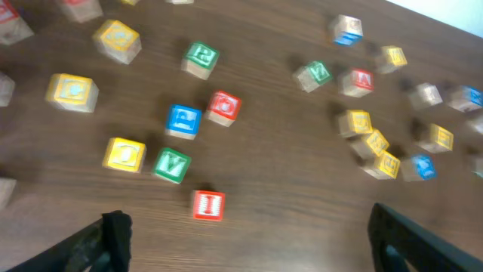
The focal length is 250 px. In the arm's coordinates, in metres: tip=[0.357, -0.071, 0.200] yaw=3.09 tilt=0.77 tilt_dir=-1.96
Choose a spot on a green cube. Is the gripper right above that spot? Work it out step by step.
Green cube: pixel (173, 162)
Spot straight below the gripper: (186, 208)
Offset right in the picture ≈ -0.020 m
Offset up in the picture ≈ 0.049 m
Picture right, in the arm's axes = (cos(yaw), sin(yaw)) = (cos(3.09), sin(3.09)) = (-0.999, 0.052)
Picture up, in the arm's axes = (-sin(yaw), cos(yaw)) = (-0.052, -0.999)
Move = offset right × picture right + offset up × picture up = -0.020 × (-0.999, 0.052) + 0.049 × (-0.052, -0.999) = (0.017, -0.050) m
Goal = tip + move = (0.357, -0.071) + (0.017, -0.050) = (0.374, -0.121) m
Length of the move = √(0.017² + (-0.050)²) = 0.053 m
Lined up (within 0.02 m)? 0.053 ≥ 0.02, so no
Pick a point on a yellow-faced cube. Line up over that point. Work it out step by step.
Yellow-faced cube: pixel (355, 120)
Spot straight below the gripper: (186, 208)
Offset right in the picture ≈ 0.225 m
Offset up in the picture ≈ 0.121 m
Picture right, in the arm's axes = (cos(yaw), sin(yaw)) = (cos(3.09), sin(3.09)) = (-0.999, 0.052)
Picture up, in the arm's axes = (-sin(yaw), cos(yaw)) = (-0.052, -0.999)
Move = offset right × picture right + offset up × picture up = 0.225 × (-0.999, 0.052) + 0.121 × (-0.052, -0.999) = (-0.231, -0.109) m
Goal = tip + move = (0.357, -0.071) + (-0.231, -0.109) = (0.126, -0.180) m
Length of the move = √((-0.231)² + (-0.109)²) = 0.255 m
Lined up to begin with (within 0.02 m)? 0.255 ≥ 0.02, so no
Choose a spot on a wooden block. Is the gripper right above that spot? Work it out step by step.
Wooden block: pixel (222, 112)
Spot straight below the gripper: (186, 208)
Offset right in the picture ≈ 0.031 m
Offset up in the picture ≈ 0.111 m
Picture right, in the arm's axes = (cos(yaw), sin(yaw)) = (cos(3.09), sin(3.09)) = (-0.999, 0.052)
Picture up, in the arm's axes = (-sin(yaw), cos(yaw)) = (-0.052, -0.999)
Move = offset right × picture right + offset up × picture up = 0.031 × (-0.999, 0.052) + 0.111 × (-0.052, -0.999) = (-0.037, -0.109) m
Goal = tip + move = (0.357, -0.071) + (-0.037, -0.109) = (0.320, -0.180) m
Length of the move = √((-0.037)² + (-0.109)²) = 0.115 m
Lined up (within 0.02 m)? 0.115 ≥ 0.02, so no
